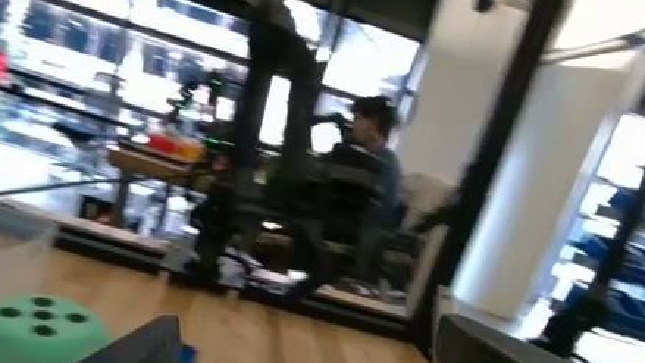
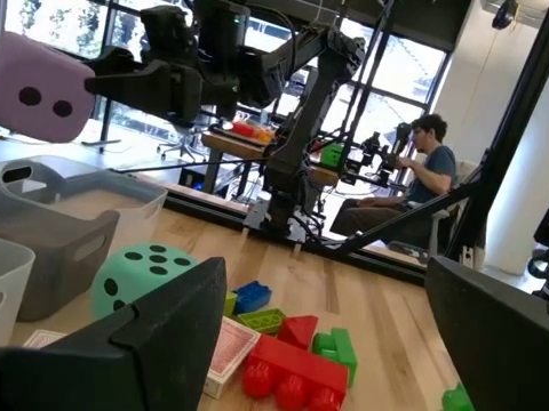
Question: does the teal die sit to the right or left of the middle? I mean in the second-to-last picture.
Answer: left

